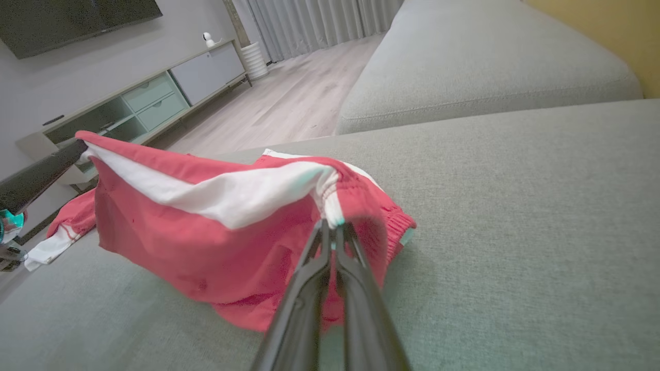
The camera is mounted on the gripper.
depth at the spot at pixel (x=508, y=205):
20.2 centimeters
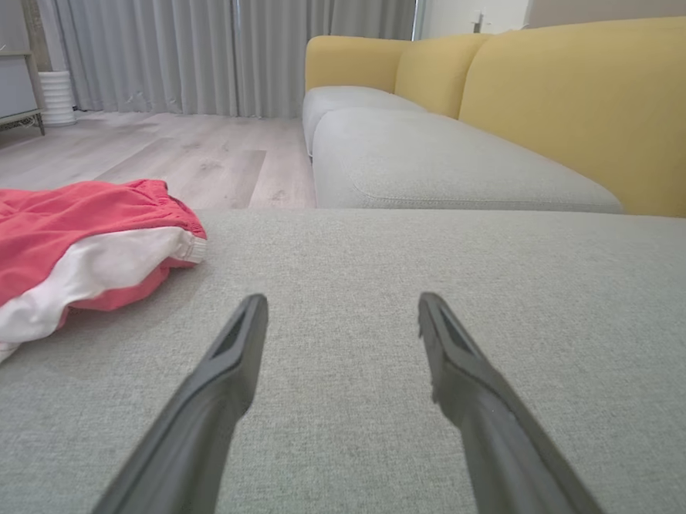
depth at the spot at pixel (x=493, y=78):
136.7 centimeters
